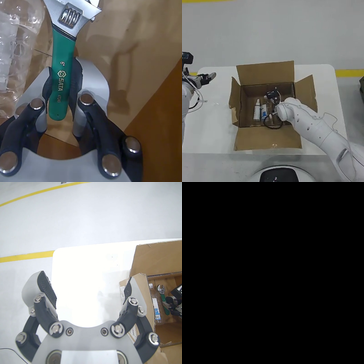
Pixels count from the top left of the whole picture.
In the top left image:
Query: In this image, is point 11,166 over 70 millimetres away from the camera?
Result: No
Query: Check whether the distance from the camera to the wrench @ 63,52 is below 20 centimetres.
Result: Yes
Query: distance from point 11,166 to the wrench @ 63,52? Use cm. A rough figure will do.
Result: 7 centimetres
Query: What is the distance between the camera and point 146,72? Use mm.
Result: 138 millimetres
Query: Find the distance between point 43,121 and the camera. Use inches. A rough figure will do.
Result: 3 inches
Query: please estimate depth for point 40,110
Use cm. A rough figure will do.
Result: 8 centimetres
